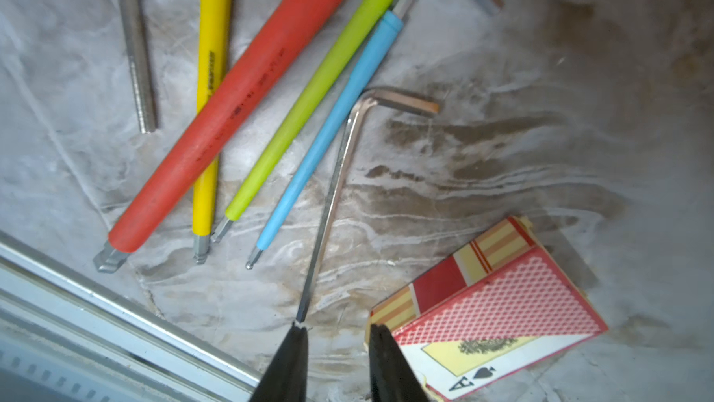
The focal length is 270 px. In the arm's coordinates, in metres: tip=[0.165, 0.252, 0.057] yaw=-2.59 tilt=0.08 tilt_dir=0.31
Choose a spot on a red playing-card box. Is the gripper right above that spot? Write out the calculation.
Red playing-card box: at (495, 309)
Spot straight below the gripper: (349, 253)
Error right in the image: about 0.068 m
Error up in the image: about -0.011 m
Image right, in the arm's axes = (cos(yaw), sin(yaw)) = (cos(-2.59), sin(-2.59)) = (-0.852, -0.524)
Image up, in the arm's axes = (-sin(yaw), cos(yaw)) = (0.524, -0.852)
Move = error right * image right + error up * image up = 0.068 * (-0.852, -0.524) + (-0.011) * (0.524, -0.852) = (-0.064, -0.026) m
Target = tip + move = (0.165, 0.252) + (-0.064, -0.026) = (0.101, 0.226) m
Distance to move = sqrt((-0.064)^2 + (-0.026)^2) = 0.069 m
Lined up (within 0.02 m)? 0.069 >= 0.02, so no
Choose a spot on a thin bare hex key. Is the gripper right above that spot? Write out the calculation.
Thin bare hex key: at (336, 182)
Spot straight below the gripper: (349, 253)
Error right in the image: about -0.006 m
Error up in the image: about 0.038 m
Image right, in the arm's axes = (cos(yaw), sin(yaw)) = (cos(-2.59), sin(-2.59)) = (-0.852, -0.524)
Image up, in the arm's axes = (-sin(yaw), cos(yaw)) = (0.524, -0.852)
Move = error right * image right + error up * image up = -0.006 * (-0.852, -0.524) + 0.038 * (0.524, -0.852) = (0.025, -0.029) m
Target = tip + move = (0.165, 0.252) + (0.025, -0.029) = (0.190, 0.223) m
Distance to move = sqrt(0.025^2 + (-0.029)^2) = 0.038 m
Lined up (within 0.02 m)? 0.038 >= 0.02, so no
